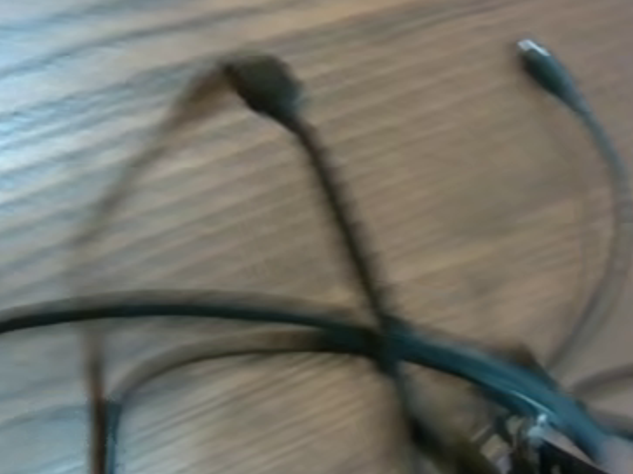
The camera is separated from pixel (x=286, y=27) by 0.183 m.
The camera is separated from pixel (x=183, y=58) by 0.160 m.
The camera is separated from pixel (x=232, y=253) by 0.178 m.
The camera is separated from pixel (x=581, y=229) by 0.323 m.
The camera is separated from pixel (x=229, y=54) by 0.170 m.
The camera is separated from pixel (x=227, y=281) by 0.178 m.
